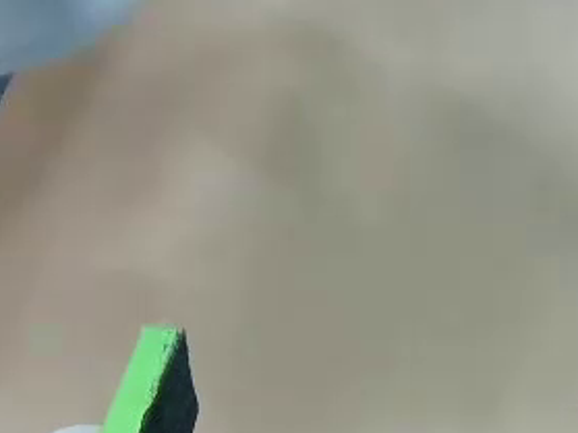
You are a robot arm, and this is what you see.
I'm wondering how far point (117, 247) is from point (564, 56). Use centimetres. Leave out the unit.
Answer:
30.1
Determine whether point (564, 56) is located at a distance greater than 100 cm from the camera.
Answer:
no
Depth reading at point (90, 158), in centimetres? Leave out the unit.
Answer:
43.0
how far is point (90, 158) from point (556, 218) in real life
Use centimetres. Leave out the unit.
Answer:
26.7
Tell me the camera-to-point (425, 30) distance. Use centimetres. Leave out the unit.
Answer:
47.4
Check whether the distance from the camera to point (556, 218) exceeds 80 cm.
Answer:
no
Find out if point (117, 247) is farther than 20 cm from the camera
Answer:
yes
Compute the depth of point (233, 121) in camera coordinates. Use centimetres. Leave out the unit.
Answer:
43.9
